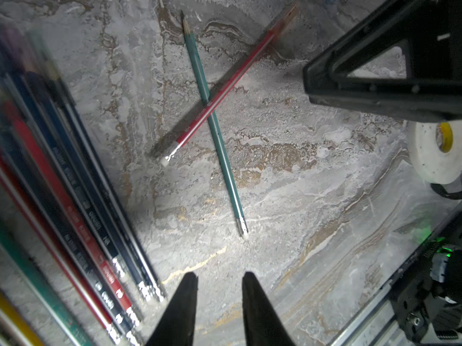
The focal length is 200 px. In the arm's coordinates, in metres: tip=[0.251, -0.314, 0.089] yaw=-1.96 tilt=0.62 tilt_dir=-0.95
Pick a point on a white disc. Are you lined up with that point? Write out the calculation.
White disc: pixel (438, 166)
Spot straight below the gripper: (188, 241)
Offset right in the image ≈ 0.333 m
Offset up in the image ≈ 0.064 m
Image right, in the arm's axes = (cos(yaw), sin(yaw)) = (cos(-1.96), sin(-1.96)) = (-0.379, -0.925)
Image up, in the arm's axes = (-sin(yaw), cos(yaw)) = (0.925, -0.379)
Move = offset right × image right + offset up × image up = 0.333 × (-0.379, -0.925) + 0.064 × (0.925, -0.379) = (-0.067, -0.332) m
Goal = tip + move = (0.251, -0.314) + (-0.067, -0.332) = (0.184, -0.646) m
Distance to move = √((-0.067)² + (-0.332)²) = 0.339 m
Lined up (within 0.02 m)? 0.339 ≥ 0.02, so no
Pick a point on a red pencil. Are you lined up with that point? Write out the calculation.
Red pencil: pixel (273, 33)
Spot straight below the gripper: (188, 241)
Offset right in the image ≈ 0.078 m
Offset up in the image ≈ 0.180 m
Image right, in the arm's axes = (cos(yaw), sin(yaw)) = (cos(-1.96), sin(-1.96)) = (-0.379, -0.925)
Image up, in the arm's axes = (-sin(yaw), cos(yaw)) = (0.925, -0.379)
Move = offset right × image right + offset up × image up = 0.078 × (-0.379, -0.925) + 0.180 × (0.925, -0.379) = (0.137, -0.140) m
Goal = tip + move = (0.251, -0.314) + (0.137, -0.140) = (0.388, -0.454) m
Distance to move = √(0.137² + (-0.140)²) = 0.196 m
Lined up (within 0.02 m)? 0.196 ≥ 0.02, so no
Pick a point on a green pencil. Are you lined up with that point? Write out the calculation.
Green pencil: pixel (190, 42)
Spot straight below the gripper: (188, 241)
Offset right in the image ≈ -0.002 m
Offset up in the image ≈ 0.154 m
Image right, in the arm's axes = (cos(yaw), sin(yaw)) = (cos(-1.96), sin(-1.96)) = (-0.379, -0.925)
Image up, in the arm's axes = (-sin(yaw), cos(yaw)) = (0.925, -0.379)
Move = offset right × image right + offset up × image up = -0.002 × (-0.379, -0.925) + 0.154 × (0.925, -0.379) = (0.143, -0.057) m
Goal = tip + move = (0.251, -0.314) + (0.143, -0.057) = (0.394, -0.371) m
Distance to move = √(0.143² + (-0.057)²) = 0.154 m
Lined up (within 0.02 m)? 0.154 ≥ 0.02, so no
